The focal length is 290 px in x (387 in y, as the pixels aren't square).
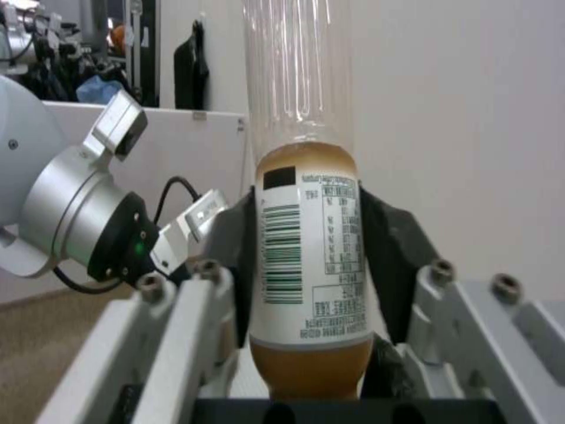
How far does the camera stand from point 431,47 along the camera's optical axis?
20.65 inches

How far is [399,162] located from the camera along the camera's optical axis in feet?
1.948

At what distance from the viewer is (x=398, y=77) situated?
57.9 cm

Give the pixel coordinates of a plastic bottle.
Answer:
(308, 258)

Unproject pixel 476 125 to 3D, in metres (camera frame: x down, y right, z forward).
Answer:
(-0.107, 0.322, 0.477)

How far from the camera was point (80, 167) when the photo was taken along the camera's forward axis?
0.254 metres

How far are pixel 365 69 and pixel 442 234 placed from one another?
12.30 inches

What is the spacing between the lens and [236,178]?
110.0 centimetres

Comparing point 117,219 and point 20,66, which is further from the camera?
point 20,66

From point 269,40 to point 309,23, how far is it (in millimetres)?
18

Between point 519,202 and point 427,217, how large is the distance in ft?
0.474

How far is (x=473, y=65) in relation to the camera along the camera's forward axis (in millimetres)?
473

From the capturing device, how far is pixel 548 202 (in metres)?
0.413

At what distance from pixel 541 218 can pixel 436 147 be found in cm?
17.6

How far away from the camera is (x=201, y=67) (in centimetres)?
130.6

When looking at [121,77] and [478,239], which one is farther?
[121,77]

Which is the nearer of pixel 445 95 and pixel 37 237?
pixel 37 237

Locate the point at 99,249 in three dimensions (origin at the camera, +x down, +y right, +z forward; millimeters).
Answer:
(27, -169, 263)
